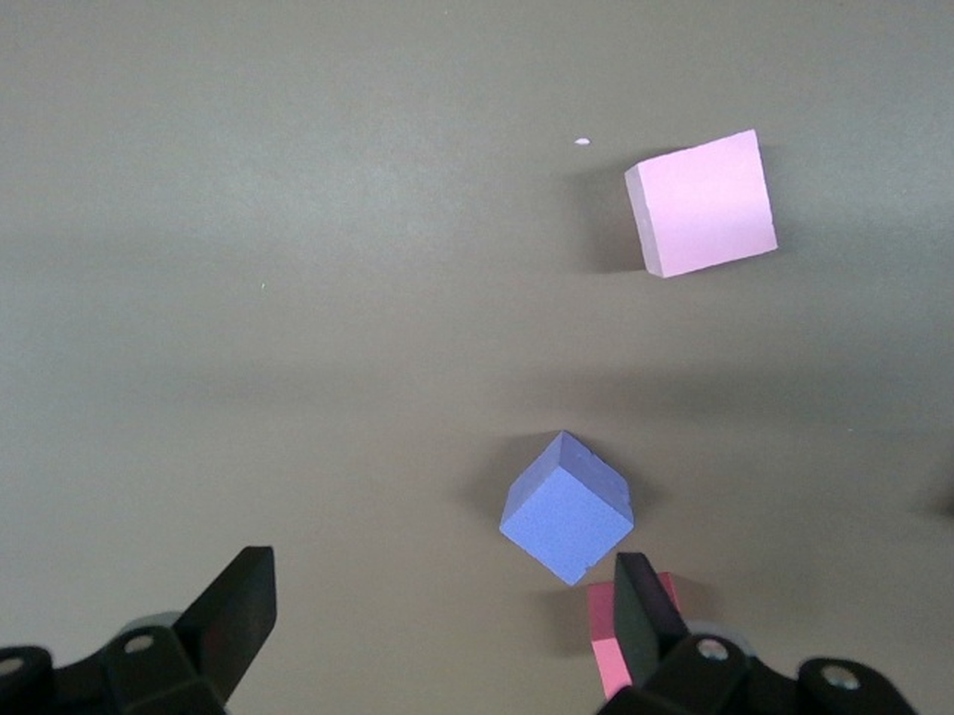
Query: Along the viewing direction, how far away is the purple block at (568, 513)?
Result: 350 mm
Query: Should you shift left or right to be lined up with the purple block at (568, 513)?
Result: Right
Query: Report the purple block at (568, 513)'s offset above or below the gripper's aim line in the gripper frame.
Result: Down by 44 mm
